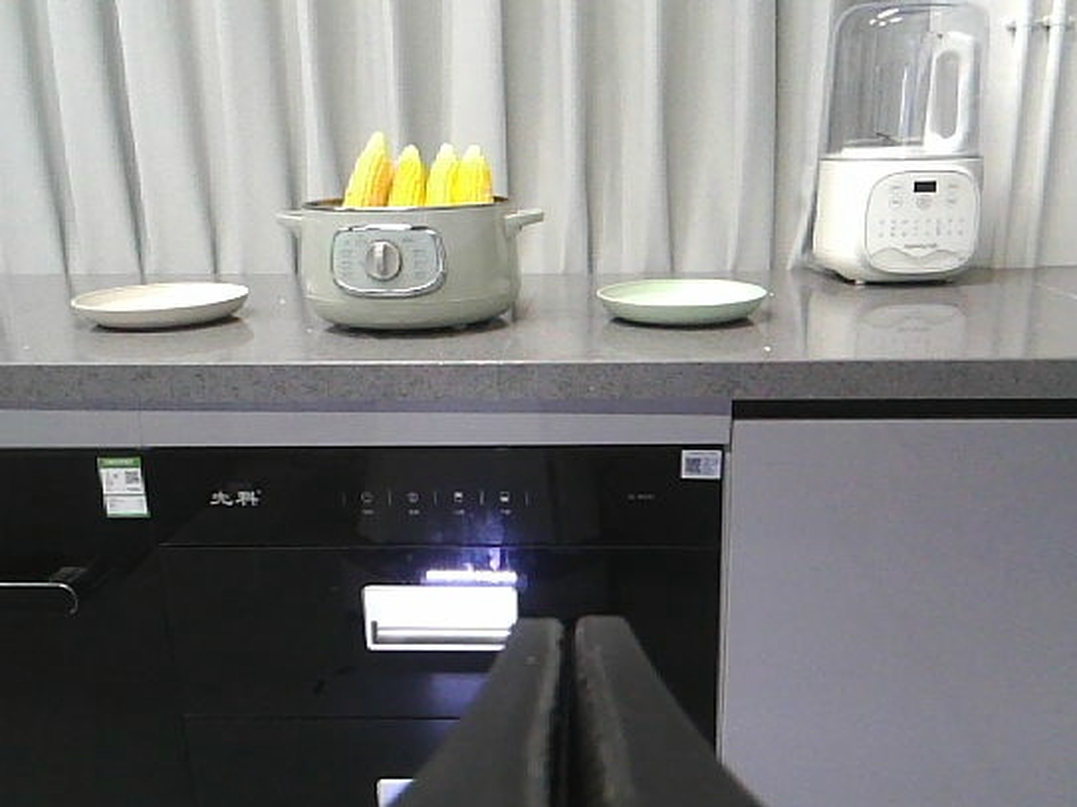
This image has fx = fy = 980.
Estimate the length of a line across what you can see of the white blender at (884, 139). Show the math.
Actual size ≈ 21.5 cm
Edges: (828, 137), (976, 144)
Size in pixels = √((976 − 828)² + (144 − 137)²) = 148 px
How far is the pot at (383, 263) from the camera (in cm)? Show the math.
Actual size ≈ 23.8 cm
Edges: (300, 263), (516, 263)
Size in pixels = 516 − 300 = 216 px
Depth = focal length × actual size / size in pixels = 980 × 23.8 / 216 = 108.0 cm
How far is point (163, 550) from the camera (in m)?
1.042
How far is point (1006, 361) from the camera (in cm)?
92.5
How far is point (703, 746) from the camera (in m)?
0.087
